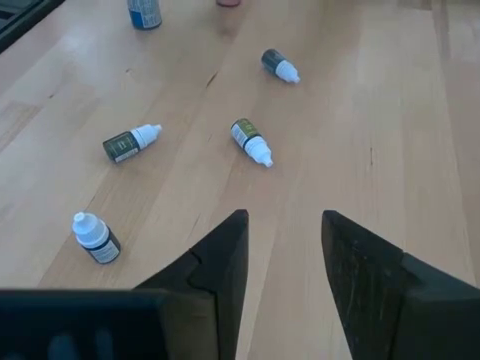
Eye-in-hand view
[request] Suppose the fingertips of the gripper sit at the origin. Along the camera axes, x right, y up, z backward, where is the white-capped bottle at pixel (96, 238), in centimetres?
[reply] (-10.4, -1.6, -8.2)
